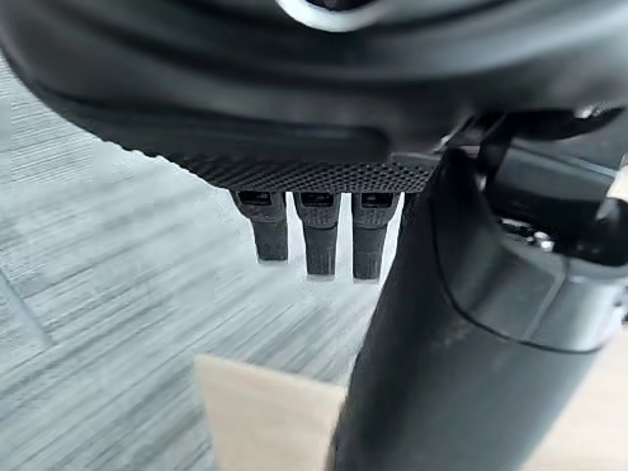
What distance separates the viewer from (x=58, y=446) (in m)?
0.56

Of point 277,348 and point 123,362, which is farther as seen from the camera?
point 277,348

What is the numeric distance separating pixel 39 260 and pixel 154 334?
19.2cm

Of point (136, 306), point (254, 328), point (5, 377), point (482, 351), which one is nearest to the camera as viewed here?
point (482, 351)

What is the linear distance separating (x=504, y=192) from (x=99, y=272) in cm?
65.5

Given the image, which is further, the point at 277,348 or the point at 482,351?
the point at 277,348

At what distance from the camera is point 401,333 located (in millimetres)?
62

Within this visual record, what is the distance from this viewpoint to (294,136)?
6.1 cm

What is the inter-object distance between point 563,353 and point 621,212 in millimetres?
25

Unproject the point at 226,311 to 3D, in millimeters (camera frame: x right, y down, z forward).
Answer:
(-166, 147, 747)

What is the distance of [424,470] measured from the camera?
65 millimetres

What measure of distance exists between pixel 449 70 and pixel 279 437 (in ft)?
1.76

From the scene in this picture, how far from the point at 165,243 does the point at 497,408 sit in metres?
0.68

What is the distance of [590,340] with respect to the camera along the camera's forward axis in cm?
5.2

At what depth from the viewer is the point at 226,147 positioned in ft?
0.21

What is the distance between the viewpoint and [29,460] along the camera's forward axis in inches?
20.99

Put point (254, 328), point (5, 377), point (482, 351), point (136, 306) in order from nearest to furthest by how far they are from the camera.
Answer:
point (482, 351)
point (5, 377)
point (136, 306)
point (254, 328)

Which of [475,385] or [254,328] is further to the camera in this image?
[254,328]

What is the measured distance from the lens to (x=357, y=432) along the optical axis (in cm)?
7.3

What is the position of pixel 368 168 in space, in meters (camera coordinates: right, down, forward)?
(0.013, -0.016, 0.093)

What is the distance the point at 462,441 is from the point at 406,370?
0.02 meters

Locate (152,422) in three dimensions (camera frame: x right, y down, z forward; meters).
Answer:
(-0.262, 0.306, 0.641)

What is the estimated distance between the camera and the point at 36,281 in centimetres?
55.6
